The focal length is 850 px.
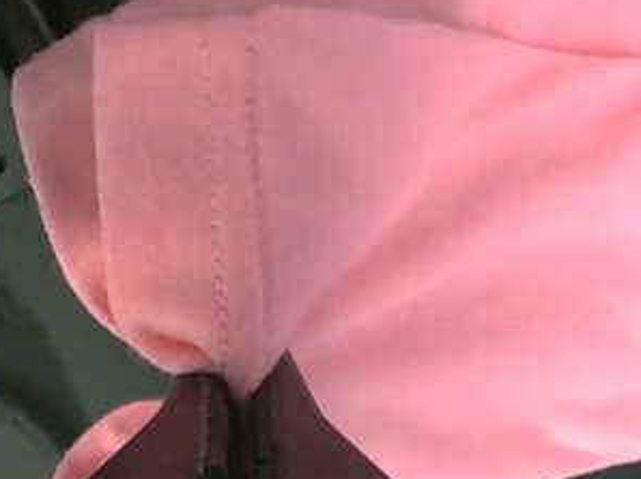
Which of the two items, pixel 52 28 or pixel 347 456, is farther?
pixel 52 28

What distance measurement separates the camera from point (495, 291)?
21.7 cm

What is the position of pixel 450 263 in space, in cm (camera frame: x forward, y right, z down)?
(20.9, 3.1, 0.6)

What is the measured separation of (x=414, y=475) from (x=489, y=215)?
70 mm

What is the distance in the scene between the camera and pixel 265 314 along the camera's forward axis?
130mm

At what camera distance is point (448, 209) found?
205 millimetres

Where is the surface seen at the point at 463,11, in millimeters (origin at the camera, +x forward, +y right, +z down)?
(194, 32, -51)

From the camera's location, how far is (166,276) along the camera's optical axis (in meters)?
0.127

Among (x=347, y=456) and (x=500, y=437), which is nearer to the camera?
(x=347, y=456)

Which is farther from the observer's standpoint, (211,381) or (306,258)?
(306,258)

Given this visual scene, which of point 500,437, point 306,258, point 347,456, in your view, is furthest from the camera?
point 500,437

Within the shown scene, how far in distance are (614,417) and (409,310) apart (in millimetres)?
78

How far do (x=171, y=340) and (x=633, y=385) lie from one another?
0.161 meters

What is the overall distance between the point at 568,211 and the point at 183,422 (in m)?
0.143

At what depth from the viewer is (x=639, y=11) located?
215 mm

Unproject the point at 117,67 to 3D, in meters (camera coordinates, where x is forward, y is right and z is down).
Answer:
(0.130, -0.032, -0.027)

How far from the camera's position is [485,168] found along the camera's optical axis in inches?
8.15

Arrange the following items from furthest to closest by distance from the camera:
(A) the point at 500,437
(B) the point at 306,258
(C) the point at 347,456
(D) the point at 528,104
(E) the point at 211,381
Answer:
(A) the point at 500,437 > (D) the point at 528,104 > (B) the point at 306,258 > (E) the point at 211,381 > (C) the point at 347,456

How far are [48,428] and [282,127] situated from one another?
0.140 m

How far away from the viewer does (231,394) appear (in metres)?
0.118

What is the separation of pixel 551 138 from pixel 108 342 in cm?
13.1

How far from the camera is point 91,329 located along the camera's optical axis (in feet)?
0.766

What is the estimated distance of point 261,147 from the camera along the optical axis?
138 millimetres
